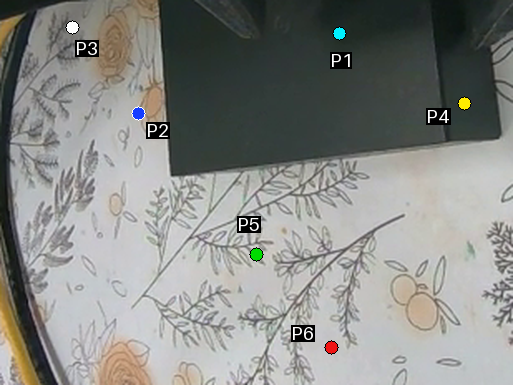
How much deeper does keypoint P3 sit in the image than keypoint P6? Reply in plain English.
The depth of keypoint P3 minus the depth of keypoint P6 comes out to 103 millimetres.
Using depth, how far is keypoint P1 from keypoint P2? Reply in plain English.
The direct distance between keypoint P1 and keypoint P2 works out to 131 millimetres.
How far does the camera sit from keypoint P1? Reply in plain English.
Relative to the camera, keypoint P1 sits at a depth of 148 millimetres.
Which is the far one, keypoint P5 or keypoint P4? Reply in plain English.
Seen from the camera, of keypoint P5 and keypoint P4 the further one is keypoint P5.
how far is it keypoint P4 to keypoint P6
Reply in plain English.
A straight line from keypoint P4 to keypoint P6 would be 90 millimetres long.
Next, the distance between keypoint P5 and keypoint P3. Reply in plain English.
The distance separating keypoint P5 and keypoint P3 is roughly 149 millimetres.
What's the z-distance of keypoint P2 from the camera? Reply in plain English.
Relative to the camera, keypoint P2 sits at a depth of 262 millimetres.
